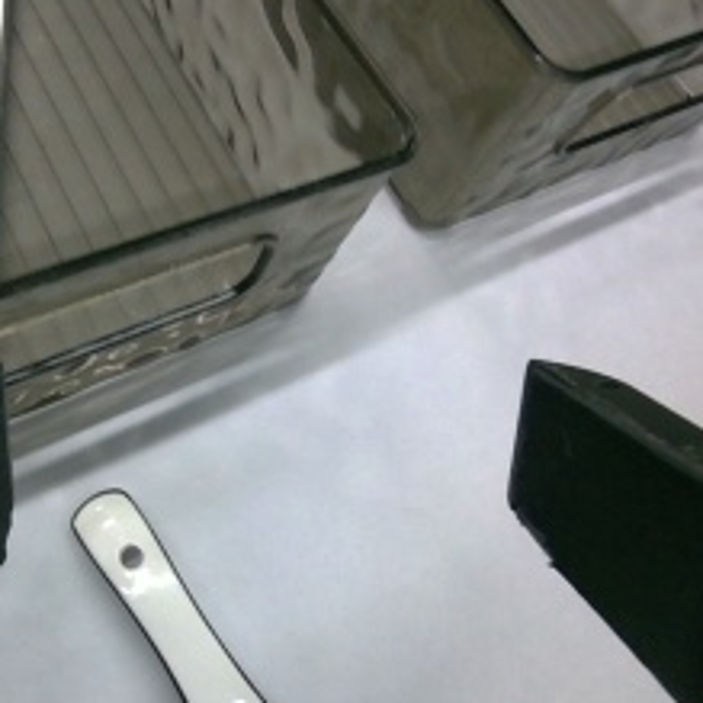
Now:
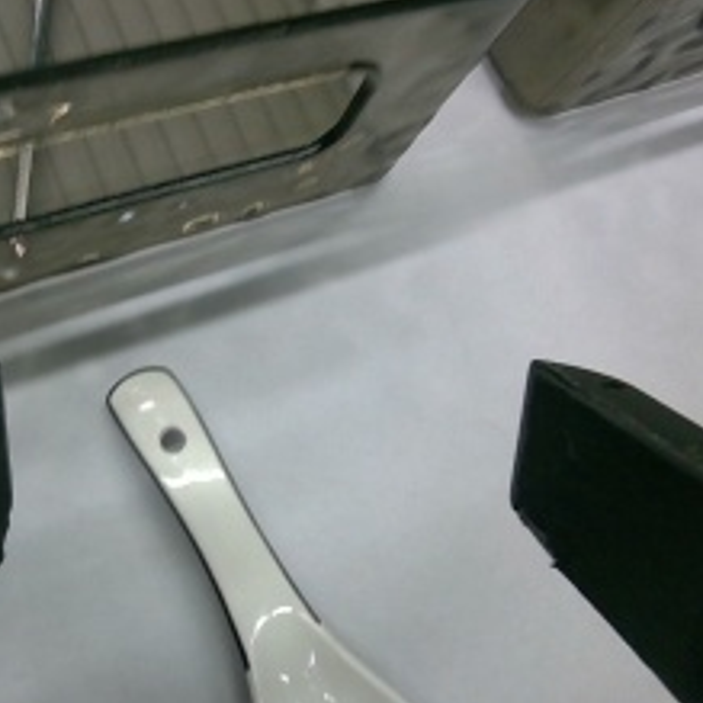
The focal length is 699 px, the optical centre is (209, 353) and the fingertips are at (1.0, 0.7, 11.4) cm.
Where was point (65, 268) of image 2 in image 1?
[30, 407]
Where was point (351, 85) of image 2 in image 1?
[254, 252]
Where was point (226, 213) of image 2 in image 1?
[168, 346]
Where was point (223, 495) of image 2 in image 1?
[178, 601]
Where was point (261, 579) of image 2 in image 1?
[217, 676]
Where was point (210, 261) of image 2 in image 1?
[156, 387]
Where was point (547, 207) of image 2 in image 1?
[450, 308]
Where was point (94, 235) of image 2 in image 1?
[54, 380]
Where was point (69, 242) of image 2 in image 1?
[31, 388]
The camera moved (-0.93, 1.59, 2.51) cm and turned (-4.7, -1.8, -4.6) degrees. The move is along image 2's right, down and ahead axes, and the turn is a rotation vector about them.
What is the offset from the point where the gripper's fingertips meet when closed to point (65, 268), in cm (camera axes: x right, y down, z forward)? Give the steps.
In image 1: (30, 407)
Lens distortion: small
Without the rotation = (30, 407) rotated by (4.7, 1.8, 4.6) degrees = (52, 336)
Disparity in y = 336 - 268 = 68 px
Pixels from centre = 336 - 353 = -17 px
Depth = (focal length × move down - pixels from centre × move ahead) / disparity = (699 × 1.59 - (-17) × 2.51) / 68 = (1111.41 - (-42.67)) / 68 = 1154.08 / 68 = 17.0 cm
Right of the camera = (x - centre x) × depth / focal length = (65 - 209) × 17.0 / 699 = -3.5 cm
Down from the camera = (y - centre y) × depth / focal length = (268 - 353) × 17.0 / 699 = -2.1 cm
From the fingertips = (right, down, depth) - fingertips = (-3.5, -2.1, 17.0) - (1.0, 0.7, 11.4) = (-4.5, -2.8, 5.6) cm
Between the fingers? no
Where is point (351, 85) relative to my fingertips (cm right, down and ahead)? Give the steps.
In image 1: (254, 252)
Lens distortion: small
Without the rotation = (254, 252) rotated by (4.7, 1.8, 4.6) degrees = (287, 197)
Disparity in y = 197 - 85 = 112 px
Pixels from centre = 197 - 353 = -156 px
Depth = (focal length × move down - pixels from centre × move ahead) / disparity = (699 × 1.59 - (-156) × 2.51) / 112 = (1111.41 - (-391.56)) / 112 = 1502.97 / 112 = 13.4 cm
Right of the camera = (x - centre x) × depth / focal length = (351 - 209) × 13.4 / 699 = 2.7 cm
Down from the camera = (y - centre y) × depth / focal length = (85 - 353) × 13.4 / 699 = -5.1 cm
From the fingertips = (right, down, depth) - fingertips = (2.7, -5.1, 13.4) - (1.0, 0.7, 11.4) = (1.7, -5.8, 2.0) cm
Between the fingers? no
